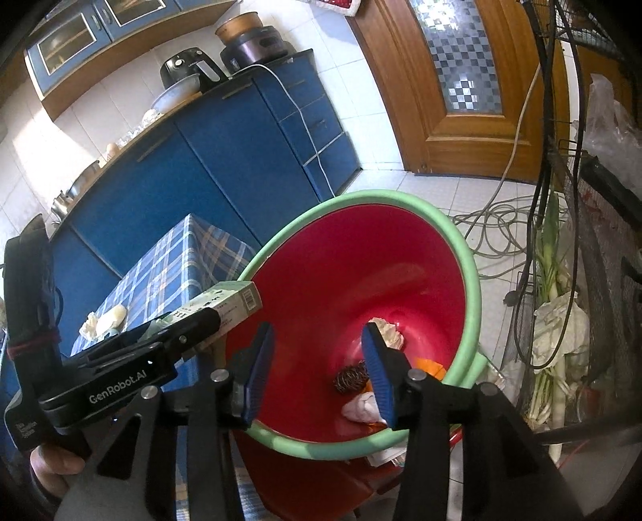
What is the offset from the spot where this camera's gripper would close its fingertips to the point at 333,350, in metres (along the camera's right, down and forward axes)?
(0.023, 0.099, 0.244)

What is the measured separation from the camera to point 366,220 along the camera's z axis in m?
0.260

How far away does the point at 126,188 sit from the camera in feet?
1.841

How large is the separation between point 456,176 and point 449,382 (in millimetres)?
1178

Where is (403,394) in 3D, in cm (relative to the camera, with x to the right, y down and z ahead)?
(2.8, 4.3, 7.1)

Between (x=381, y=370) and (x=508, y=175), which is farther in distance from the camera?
(x=508, y=175)

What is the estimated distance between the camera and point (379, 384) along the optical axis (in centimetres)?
8.3

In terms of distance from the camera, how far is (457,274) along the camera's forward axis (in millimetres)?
171

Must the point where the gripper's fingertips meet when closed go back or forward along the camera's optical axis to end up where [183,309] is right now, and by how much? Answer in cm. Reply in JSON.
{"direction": "forward", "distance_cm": 4.9}

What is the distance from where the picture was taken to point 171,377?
0.101m

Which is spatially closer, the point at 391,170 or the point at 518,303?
the point at 518,303

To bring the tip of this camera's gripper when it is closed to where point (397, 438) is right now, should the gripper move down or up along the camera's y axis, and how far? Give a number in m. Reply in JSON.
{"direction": "down", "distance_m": 0.067}

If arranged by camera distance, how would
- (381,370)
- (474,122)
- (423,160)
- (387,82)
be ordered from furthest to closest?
(423,160)
(387,82)
(474,122)
(381,370)

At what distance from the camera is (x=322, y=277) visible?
32.8cm

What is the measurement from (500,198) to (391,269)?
898 millimetres

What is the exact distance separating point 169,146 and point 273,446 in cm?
84.2

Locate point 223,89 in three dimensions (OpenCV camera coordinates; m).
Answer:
(-0.349, -0.648, 0.690)

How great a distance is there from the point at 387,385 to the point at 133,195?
824 mm

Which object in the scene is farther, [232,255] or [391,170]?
[391,170]

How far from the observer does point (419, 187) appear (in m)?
1.075

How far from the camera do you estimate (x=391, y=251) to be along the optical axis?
0.282 m

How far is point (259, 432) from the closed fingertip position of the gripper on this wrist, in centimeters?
9.5

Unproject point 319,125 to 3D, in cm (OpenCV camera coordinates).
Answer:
(0.7, -68.7, 107.7)

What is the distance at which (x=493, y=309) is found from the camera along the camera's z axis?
1.916 ft

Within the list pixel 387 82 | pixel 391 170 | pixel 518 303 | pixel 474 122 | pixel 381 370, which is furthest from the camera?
pixel 391 170

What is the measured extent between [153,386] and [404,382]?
8.8 cm

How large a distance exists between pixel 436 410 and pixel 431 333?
0.323 meters
